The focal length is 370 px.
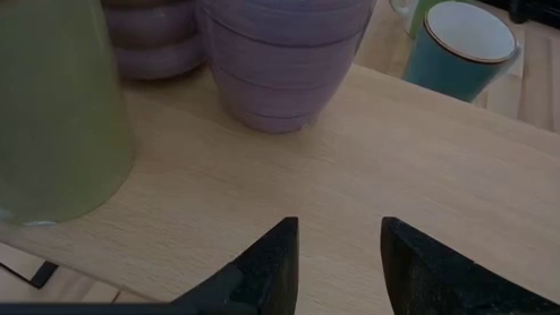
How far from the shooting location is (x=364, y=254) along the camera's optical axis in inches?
7.53

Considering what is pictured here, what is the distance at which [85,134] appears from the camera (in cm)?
15.7

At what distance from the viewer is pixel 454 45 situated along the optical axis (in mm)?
351

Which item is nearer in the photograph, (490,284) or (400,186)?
(490,284)

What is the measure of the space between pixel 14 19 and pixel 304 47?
9.8cm

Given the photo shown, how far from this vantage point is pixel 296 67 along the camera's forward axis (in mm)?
170

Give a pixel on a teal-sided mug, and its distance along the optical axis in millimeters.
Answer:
(459, 49), 348 millimeters

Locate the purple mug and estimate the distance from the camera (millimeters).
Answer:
[281,40], 156 millimeters

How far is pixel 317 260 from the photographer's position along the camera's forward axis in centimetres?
18.8

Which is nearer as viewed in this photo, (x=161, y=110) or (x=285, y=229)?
(x=285, y=229)

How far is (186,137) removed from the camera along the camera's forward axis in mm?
225

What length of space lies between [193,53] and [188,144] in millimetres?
58

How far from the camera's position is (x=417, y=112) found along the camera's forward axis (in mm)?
253

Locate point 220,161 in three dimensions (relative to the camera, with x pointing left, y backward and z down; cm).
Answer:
(3.4, -21.8, 0.2)

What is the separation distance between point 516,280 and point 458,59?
23.1 cm

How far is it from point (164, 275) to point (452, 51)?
0.321 m

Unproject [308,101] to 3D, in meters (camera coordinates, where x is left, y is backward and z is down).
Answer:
(-0.016, -0.198, -0.030)

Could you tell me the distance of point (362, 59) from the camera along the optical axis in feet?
1.688

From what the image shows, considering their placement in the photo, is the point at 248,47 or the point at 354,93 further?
the point at 354,93
